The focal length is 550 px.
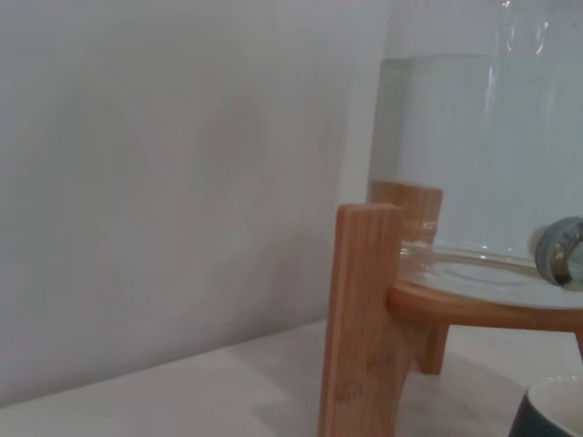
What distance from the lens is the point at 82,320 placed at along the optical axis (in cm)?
37.1

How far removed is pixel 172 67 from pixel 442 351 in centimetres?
27.7

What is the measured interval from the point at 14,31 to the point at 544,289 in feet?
1.02

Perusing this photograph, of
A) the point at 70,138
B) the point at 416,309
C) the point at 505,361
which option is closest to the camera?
the point at 416,309

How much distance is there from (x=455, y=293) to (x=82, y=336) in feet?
0.80

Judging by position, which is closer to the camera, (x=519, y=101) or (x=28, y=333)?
(x=519, y=101)

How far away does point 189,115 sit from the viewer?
1.277 feet

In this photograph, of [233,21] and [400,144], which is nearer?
[400,144]

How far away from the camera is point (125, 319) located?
0.39 metres

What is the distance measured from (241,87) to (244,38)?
0.113 feet

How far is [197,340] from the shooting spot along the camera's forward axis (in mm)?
437

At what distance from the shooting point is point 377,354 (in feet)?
0.95

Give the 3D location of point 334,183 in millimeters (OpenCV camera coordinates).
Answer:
(45, -34, 503)

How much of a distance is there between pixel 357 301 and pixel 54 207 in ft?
0.64

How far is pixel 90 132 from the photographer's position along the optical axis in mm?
346

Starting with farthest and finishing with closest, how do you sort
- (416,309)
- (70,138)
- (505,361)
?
(505,361) → (70,138) → (416,309)

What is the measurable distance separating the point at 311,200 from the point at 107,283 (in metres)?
0.19

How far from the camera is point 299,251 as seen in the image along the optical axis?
49.1cm

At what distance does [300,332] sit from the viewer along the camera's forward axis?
0.48 meters

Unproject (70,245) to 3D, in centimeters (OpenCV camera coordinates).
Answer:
(-13.6, 1.5, 35.5)

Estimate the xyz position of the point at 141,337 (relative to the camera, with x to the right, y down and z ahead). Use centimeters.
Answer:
(-10.4, 8.4, 40.3)

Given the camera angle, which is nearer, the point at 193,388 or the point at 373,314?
the point at 373,314

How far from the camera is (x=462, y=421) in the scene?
35.6 centimetres
